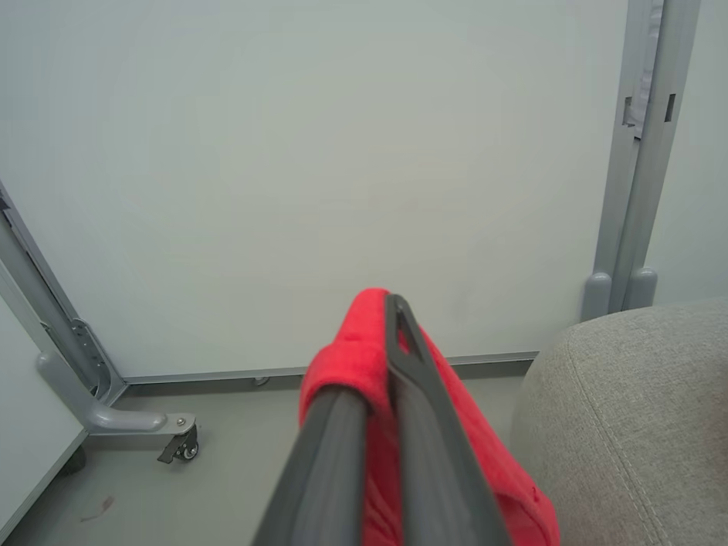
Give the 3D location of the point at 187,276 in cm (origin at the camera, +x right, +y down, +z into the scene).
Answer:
(-31.1, 0.7, 66.7)

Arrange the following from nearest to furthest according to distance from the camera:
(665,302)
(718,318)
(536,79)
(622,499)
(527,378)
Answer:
(622,499) → (718,318) → (527,378) → (536,79) → (665,302)

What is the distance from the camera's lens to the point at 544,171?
1.742 feet

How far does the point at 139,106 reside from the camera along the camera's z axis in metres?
0.530

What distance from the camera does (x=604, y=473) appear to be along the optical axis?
0.827 feet

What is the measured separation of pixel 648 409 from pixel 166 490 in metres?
0.725

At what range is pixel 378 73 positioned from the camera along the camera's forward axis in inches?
19.23

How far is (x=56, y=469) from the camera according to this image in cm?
62.2

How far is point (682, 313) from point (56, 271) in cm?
92.6

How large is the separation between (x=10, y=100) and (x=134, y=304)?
14.55 inches

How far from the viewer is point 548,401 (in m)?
0.335

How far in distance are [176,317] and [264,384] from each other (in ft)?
0.804

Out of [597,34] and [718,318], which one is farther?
[597,34]

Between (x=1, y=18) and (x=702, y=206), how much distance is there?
101.4cm

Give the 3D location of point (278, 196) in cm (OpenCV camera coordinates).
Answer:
(-13.1, -11.7, 58.1)

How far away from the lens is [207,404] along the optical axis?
814 mm

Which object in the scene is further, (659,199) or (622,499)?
(659,199)

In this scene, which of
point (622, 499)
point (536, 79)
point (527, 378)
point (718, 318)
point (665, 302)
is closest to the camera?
point (622, 499)

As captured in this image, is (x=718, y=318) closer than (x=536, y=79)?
Yes

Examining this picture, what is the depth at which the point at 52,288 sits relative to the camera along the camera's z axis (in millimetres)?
693

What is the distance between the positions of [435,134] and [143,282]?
56.4cm

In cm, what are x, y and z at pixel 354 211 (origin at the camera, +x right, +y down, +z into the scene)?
(-1.4, -9.4, 58.4)

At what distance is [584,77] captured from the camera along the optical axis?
0.471 m
